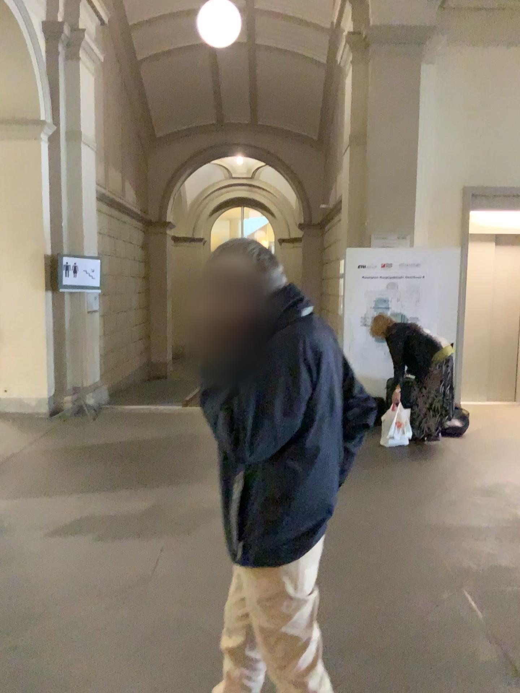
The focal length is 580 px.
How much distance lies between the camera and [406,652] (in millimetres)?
2416

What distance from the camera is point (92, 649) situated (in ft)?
7.87

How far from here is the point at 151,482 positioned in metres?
4.41

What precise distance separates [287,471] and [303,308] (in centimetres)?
42

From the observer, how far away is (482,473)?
475 cm

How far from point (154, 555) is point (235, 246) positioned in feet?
7.60

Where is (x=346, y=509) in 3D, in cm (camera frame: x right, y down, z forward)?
(59, 114, 400)

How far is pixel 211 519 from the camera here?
3729 millimetres

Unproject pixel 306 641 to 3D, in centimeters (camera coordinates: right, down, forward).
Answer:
(12, 79, 153)

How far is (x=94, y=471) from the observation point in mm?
4633

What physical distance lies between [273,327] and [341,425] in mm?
339

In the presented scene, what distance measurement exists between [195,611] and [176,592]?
0.19 meters

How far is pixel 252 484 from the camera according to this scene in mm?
1467

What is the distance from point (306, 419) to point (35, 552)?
8.24 feet

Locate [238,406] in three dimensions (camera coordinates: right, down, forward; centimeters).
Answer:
(-5, 15, 137)

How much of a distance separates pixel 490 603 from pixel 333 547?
91cm

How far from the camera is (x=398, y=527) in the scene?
12.0 ft

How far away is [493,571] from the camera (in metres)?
3.10
